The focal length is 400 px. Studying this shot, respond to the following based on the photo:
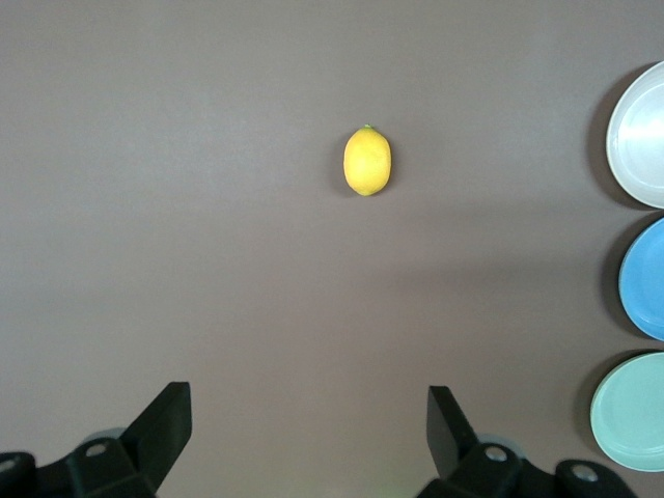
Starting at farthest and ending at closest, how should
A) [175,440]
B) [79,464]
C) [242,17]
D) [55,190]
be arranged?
[55,190]
[242,17]
[175,440]
[79,464]

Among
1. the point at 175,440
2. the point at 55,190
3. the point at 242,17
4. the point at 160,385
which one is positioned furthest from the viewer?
the point at 160,385

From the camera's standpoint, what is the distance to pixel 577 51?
20.98 inches

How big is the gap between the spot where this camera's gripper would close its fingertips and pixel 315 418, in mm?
521

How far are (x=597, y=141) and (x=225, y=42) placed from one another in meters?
0.53

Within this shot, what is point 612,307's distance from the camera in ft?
1.95

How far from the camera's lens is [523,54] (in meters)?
0.54

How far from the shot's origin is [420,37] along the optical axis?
53.7 cm

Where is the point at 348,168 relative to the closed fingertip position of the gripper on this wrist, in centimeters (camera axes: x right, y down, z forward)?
(2.7, -17.3, 36.0)

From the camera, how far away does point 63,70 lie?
0.56 metres

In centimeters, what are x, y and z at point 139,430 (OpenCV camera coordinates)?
(-5.7, 5.1, 11.6)

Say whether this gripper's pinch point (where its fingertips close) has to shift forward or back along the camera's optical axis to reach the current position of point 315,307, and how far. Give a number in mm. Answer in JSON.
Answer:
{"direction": "forward", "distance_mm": 445}

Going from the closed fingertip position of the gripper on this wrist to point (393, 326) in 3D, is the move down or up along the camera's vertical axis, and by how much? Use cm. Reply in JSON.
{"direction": "down", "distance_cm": 4.8}

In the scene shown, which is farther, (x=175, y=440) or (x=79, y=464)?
(x=175, y=440)

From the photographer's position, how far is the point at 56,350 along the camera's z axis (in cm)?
63.8

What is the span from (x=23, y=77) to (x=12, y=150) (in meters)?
0.10

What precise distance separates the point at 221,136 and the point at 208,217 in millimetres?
118

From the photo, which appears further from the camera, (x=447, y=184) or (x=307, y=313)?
(x=307, y=313)

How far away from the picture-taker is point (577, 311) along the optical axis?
597 millimetres

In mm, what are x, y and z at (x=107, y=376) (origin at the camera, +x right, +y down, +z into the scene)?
(-368, 198, 644)

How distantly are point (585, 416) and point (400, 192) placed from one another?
0.46 m

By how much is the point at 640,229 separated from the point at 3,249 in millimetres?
947

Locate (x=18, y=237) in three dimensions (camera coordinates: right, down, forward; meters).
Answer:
(-0.482, -0.025, 0.606)

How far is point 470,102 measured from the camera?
0.55 meters

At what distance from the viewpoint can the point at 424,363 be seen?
62.0cm

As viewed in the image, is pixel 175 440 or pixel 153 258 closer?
pixel 175 440

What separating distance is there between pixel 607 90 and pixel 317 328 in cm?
52.4
